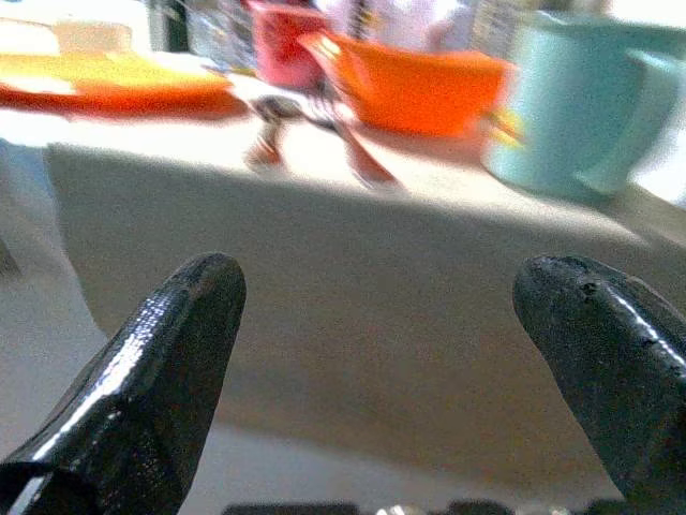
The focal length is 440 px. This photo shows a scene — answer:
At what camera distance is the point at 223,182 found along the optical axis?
0.684 ft

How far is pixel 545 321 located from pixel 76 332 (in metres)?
0.29

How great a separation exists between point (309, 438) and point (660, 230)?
227mm

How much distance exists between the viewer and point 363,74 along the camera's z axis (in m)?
0.30

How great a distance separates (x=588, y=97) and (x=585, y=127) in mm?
13

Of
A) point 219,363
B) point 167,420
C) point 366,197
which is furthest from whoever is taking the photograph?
point 366,197

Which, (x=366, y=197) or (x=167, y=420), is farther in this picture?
(x=366, y=197)

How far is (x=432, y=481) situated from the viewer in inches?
10.90

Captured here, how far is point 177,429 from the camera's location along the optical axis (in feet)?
0.22

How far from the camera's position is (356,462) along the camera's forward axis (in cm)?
28.4

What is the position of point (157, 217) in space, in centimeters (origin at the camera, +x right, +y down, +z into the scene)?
(-9.6, -1.9, 22.4)

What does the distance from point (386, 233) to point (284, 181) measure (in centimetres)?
5.3

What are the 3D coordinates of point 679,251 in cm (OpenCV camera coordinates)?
(14.1, -0.1, 18.2)

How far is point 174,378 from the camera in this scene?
0.07 meters

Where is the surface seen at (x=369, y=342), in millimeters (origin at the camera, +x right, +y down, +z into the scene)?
(14, 47, 230)

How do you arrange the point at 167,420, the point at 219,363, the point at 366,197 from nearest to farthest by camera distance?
the point at 167,420 < the point at 219,363 < the point at 366,197

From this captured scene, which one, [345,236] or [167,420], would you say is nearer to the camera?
[167,420]

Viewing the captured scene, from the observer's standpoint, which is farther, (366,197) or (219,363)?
(366,197)

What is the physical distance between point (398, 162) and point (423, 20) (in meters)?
0.27

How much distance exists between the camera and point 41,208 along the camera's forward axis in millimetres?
234

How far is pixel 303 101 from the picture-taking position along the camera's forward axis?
46.0 cm

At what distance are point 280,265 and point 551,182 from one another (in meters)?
0.14

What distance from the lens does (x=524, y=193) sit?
0.718 feet
